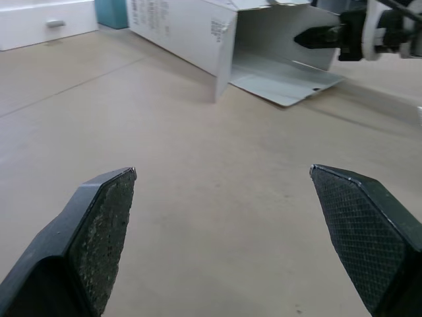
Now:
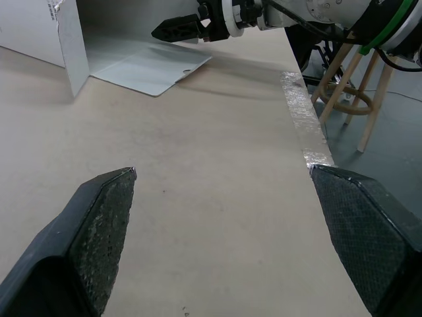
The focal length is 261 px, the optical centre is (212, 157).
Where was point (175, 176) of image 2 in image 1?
[294, 185]
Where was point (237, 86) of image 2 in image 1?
[365, 116]
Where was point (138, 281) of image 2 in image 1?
[253, 261]
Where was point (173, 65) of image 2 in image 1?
[302, 84]
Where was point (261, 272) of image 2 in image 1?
hidden
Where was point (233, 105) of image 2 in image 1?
[359, 133]
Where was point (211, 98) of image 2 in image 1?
[336, 122]
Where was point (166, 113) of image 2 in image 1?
[291, 127]
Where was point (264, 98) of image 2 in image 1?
[395, 133]
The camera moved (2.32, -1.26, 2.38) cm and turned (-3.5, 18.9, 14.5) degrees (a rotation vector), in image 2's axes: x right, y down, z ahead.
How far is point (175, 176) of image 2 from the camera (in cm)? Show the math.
Match in image 1: (294, 185)
Lens distortion: small
Corrected for the turn = (294, 185) rotated by (3.5, -18.9, -14.5) degrees = (208, 158)
Parallax in x = 208 - 175 = 33 px
Pixels from centre = 208 - 212 = -4 px
Depth = (focal length · move right - pixels from centre · move ahead) / parallax = (261 · 2.32 - (-4) · 2.38) / 33 = (605.52 - (-9.52)) / 33 = 615.04 / 33 = 18.6 cm
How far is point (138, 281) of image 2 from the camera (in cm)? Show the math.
Match in image 1: (253, 261)
Lens distortion: small
Corrected for the turn = (253, 261) rotated by (3.5, -18.9, -14.5) degrees = (189, 240)
Parallax in x = 189 - 138 = 51 px
Pixels from centre = 189 - 212 = -23 px
Depth = (focal length · move right - pixels from centre · move ahead) / parallax = (261 · 2.32 - (-23) · 2.38) / 51 = (605.52 - (-54.74)) / 51 = 660.26 / 51 = 12.9 cm
